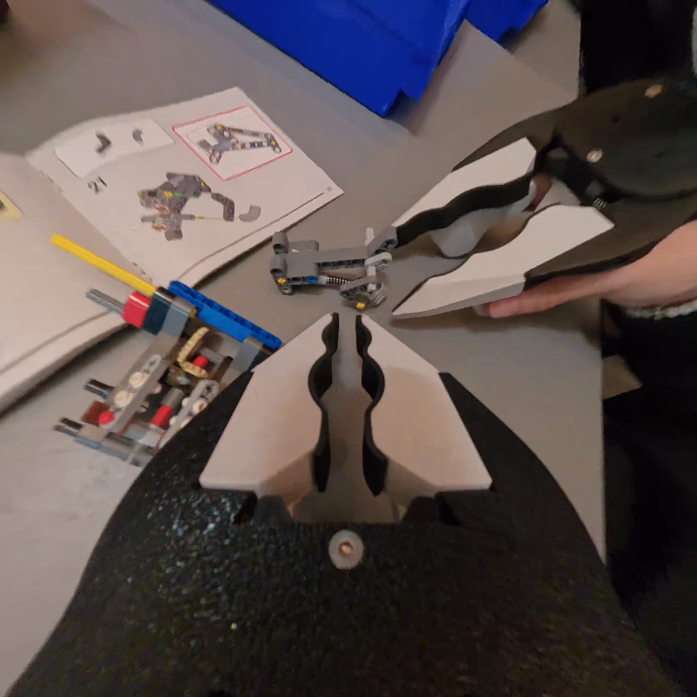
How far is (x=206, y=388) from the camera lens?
0.397ft

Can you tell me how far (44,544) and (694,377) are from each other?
0.392 metres

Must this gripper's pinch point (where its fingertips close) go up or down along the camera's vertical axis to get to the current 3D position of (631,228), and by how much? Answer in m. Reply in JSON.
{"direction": "up", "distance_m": 0.036}

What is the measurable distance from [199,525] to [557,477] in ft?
0.704

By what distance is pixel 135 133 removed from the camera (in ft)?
0.539

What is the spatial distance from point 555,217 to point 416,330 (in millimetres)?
90

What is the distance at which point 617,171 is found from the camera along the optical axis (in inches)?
5.12

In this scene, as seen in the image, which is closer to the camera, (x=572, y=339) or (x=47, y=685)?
(x=47, y=685)

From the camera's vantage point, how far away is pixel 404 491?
2.72 inches

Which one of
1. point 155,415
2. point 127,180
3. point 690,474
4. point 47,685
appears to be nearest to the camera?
point 47,685

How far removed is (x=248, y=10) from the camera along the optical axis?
0.698ft

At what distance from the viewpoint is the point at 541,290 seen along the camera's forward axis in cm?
16.7

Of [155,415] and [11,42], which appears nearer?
[155,415]

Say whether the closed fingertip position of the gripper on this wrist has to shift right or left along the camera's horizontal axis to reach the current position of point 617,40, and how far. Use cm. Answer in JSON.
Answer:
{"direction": "right", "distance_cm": 53.5}

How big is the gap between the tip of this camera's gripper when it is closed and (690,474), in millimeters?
261

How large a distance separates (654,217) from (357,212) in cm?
15.2

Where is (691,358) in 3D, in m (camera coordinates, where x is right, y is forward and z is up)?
(0.250, 0.213, -0.008)

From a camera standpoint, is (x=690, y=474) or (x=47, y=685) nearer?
(x=47, y=685)

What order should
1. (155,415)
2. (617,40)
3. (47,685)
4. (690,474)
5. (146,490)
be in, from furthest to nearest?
(617,40), (690,474), (155,415), (146,490), (47,685)

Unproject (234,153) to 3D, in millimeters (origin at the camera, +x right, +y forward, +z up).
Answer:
(-72, 185, 123)

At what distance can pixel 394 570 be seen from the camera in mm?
47

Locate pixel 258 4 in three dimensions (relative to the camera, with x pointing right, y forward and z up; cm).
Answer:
(-6.4, 20.7, 24.4)

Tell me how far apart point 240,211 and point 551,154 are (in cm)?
17.0

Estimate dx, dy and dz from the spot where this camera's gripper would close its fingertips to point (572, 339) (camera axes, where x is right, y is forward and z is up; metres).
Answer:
(0.179, 0.080, -0.007)

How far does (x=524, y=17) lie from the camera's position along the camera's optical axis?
377 millimetres

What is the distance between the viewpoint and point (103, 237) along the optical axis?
0.146m

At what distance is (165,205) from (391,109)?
8.16 inches
